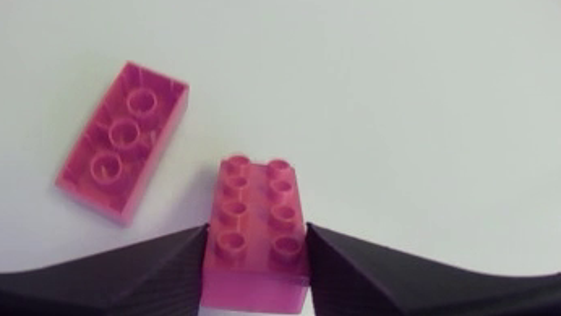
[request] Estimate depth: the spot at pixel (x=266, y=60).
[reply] ~0.196 metres
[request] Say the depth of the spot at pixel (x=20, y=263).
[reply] ~0.125 metres
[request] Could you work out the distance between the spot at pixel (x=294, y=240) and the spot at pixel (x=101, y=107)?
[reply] ~0.094 metres
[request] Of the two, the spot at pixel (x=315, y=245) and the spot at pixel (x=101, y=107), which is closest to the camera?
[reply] the spot at pixel (x=315, y=245)
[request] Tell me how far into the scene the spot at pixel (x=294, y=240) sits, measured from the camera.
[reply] ~0.108 metres
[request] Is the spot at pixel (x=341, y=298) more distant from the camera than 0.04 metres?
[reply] yes
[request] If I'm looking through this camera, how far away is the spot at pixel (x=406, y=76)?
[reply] ~0.219 metres
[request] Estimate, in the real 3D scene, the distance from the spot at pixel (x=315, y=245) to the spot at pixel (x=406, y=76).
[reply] ~0.159 metres
